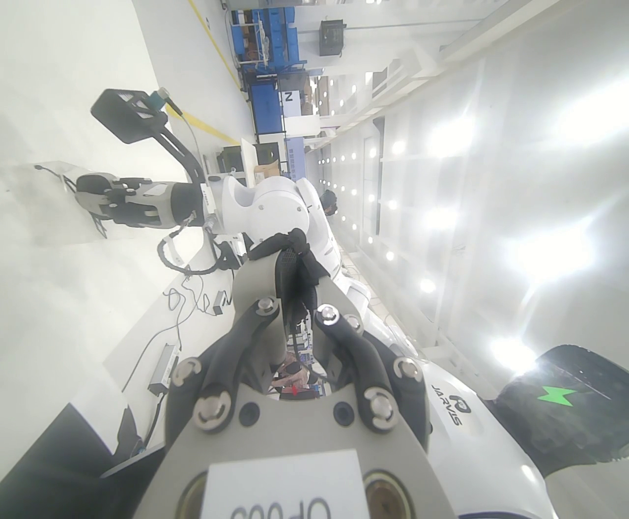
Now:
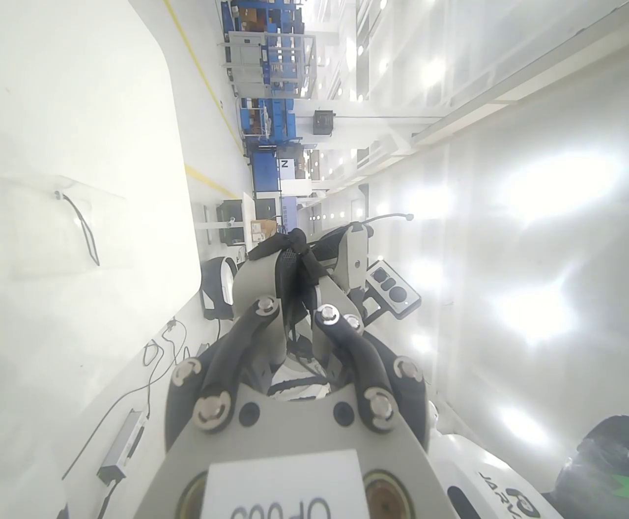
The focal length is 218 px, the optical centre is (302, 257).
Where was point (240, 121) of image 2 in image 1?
[233, 44]
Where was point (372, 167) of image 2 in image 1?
[390, 95]
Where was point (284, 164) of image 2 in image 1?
[288, 97]
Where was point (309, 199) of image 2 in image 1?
[317, 140]
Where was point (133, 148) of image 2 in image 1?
hidden
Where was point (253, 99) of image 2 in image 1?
[246, 11]
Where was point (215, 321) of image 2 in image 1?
[229, 272]
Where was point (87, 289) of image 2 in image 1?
[98, 256]
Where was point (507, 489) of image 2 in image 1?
[452, 400]
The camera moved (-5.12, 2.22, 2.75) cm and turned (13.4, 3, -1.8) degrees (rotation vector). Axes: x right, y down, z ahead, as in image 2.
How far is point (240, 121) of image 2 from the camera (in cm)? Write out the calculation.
Match in image 1: (233, 44)
Lens distortion: small
With the camera's turn undone = (233, 44) rotated by (-13.4, -3, 1.8) degrees = (238, 122)
Parallax in x = 238 - 240 = -2 px, too small to triangulate
Depth by eye: about 567.0 cm
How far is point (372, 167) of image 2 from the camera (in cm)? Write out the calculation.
Match in image 1: (390, 95)
Lens distortion: small
With the camera's turn undone = (390, 95) rotated by (-13.4, -3, 1.8) degrees = (371, 168)
Parallax in x = 371 - 372 = -1 px, too small to triangulate
Depth by eye: about 616.2 cm
